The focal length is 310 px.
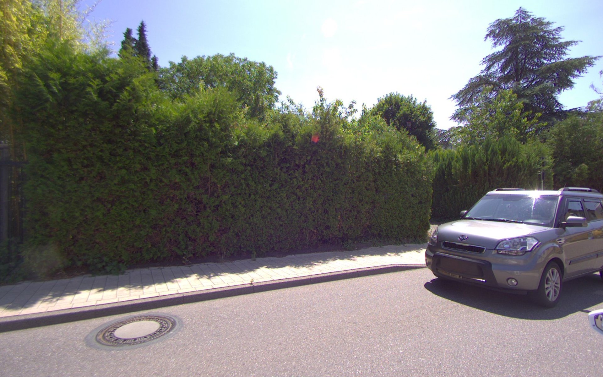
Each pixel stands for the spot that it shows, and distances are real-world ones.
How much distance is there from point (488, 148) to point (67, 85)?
552 inches

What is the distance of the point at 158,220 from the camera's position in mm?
5633

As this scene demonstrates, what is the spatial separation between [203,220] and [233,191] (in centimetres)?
81

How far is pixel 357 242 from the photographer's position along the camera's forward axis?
26.2ft

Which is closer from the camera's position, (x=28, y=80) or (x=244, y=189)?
(x=28, y=80)

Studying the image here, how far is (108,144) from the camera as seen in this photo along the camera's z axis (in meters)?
5.18

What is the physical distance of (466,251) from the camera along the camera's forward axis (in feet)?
16.4

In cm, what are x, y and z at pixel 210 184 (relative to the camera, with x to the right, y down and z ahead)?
(-187, -12, 618)

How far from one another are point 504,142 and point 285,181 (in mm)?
10774

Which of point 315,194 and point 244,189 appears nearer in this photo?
point 244,189

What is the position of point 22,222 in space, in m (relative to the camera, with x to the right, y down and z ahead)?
(-4.33, 0.47, 4.75)

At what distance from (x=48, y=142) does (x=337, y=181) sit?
563 cm

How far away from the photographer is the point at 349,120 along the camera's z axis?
34.0ft

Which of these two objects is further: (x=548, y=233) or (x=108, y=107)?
(x=108, y=107)

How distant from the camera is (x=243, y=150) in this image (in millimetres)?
6396

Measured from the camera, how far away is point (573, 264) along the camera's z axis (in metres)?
4.69

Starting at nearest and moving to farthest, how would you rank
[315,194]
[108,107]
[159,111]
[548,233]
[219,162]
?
[548,233] → [108,107] → [159,111] → [219,162] → [315,194]

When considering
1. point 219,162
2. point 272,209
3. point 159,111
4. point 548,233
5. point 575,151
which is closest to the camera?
point 548,233

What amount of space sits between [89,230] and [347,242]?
5445 millimetres

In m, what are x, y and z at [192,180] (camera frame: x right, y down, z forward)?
(-2.11, -0.20, 5.87)

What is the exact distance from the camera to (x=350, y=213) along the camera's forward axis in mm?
7933

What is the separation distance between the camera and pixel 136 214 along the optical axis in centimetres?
542

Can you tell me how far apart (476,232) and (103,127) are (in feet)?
20.7
